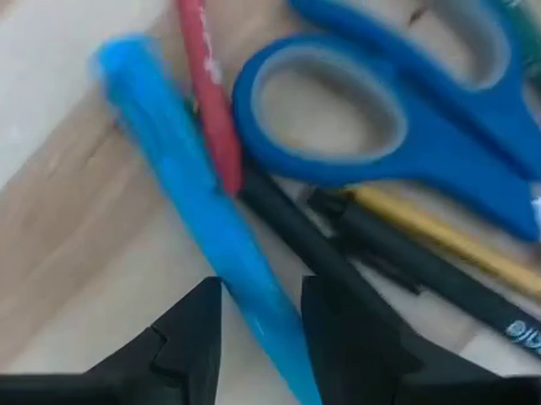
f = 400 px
Want the scissors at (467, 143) closer to the image centre? Push it from which side, right or left? Return JSON. -> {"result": "right"}
Which sideways direction, right or left, would bring the gripper nearer to the scissors as the camera sees it? Return JSON. -> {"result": "right"}
